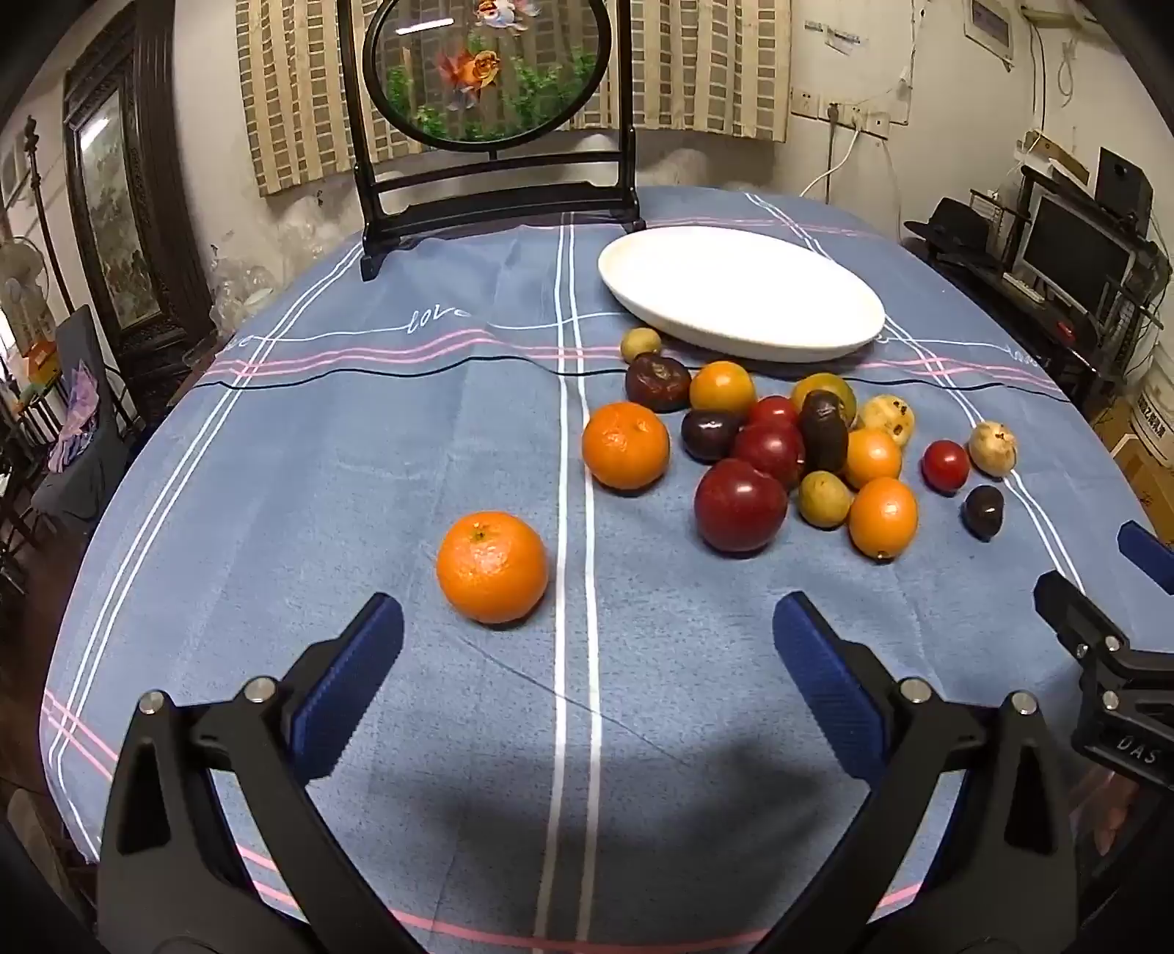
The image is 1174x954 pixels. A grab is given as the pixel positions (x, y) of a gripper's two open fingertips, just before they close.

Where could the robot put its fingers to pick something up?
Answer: [[672, 523], [795, 514]]

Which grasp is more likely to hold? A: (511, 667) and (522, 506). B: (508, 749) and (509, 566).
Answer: A

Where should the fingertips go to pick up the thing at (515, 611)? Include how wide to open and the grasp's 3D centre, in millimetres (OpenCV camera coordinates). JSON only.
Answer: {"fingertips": [[425, 607], [569, 550]], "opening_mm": 67, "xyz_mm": [-37, 47, 182]}

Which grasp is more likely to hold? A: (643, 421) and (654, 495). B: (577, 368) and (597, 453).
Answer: A

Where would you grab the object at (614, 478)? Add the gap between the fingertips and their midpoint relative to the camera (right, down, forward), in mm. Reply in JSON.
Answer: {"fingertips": [[561, 454], [689, 459]], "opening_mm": 65, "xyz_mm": [20, -4, 229]}

